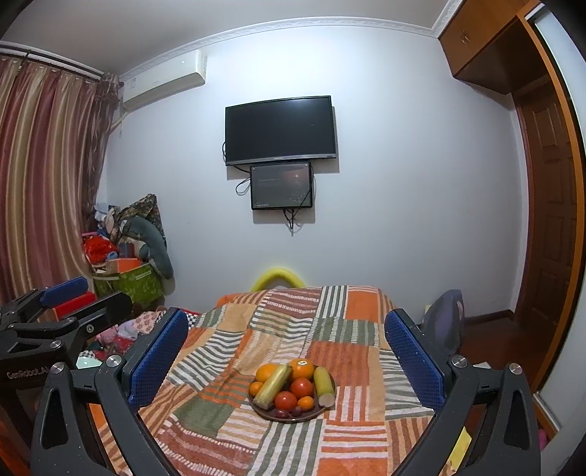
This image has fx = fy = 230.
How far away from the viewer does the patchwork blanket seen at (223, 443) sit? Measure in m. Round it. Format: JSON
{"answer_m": 0.3}
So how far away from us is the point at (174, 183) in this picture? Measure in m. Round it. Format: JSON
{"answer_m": 1.6}
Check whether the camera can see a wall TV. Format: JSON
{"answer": true}
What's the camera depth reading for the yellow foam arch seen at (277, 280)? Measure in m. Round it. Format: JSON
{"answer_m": 1.6}
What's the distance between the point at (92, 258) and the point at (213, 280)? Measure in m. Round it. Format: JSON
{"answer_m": 1.0}
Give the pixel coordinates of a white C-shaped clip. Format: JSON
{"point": null}
